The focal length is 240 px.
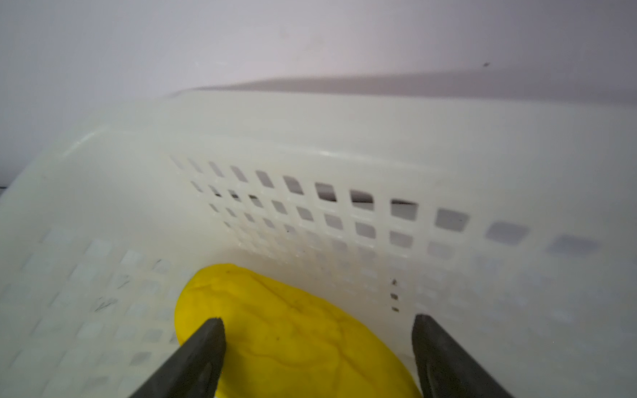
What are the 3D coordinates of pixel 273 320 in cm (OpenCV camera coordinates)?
(-1.7, 4.4, 9.5)

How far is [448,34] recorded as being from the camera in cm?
6.8

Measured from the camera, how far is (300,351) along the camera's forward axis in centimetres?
8.7

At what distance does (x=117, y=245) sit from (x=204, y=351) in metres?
0.063

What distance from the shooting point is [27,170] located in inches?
3.42

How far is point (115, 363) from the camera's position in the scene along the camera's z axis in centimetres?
11.2

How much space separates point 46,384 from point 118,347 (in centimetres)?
2.2

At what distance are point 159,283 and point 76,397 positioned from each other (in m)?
0.048

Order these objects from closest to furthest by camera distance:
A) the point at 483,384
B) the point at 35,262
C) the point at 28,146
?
1. the point at 483,384
2. the point at 35,262
3. the point at 28,146

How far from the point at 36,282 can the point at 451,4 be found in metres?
0.160

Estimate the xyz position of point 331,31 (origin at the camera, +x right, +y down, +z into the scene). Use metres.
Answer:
(0.004, -0.050, 0.076)

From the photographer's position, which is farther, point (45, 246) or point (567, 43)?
point (45, 246)

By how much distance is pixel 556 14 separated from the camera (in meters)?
0.059

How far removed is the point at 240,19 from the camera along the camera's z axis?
8.2 centimetres

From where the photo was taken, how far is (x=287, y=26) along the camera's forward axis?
7.9cm

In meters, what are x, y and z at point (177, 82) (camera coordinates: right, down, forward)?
(-0.065, -0.050, 0.109)

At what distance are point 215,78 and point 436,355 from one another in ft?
0.414

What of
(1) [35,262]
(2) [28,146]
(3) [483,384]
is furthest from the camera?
(2) [28,146]

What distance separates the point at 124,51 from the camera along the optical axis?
0.350ft

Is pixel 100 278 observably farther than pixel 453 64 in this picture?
Yes

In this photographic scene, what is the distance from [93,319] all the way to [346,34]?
0.475 feet

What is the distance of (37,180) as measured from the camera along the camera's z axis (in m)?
0.087

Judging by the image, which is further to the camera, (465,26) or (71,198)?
(71,198)
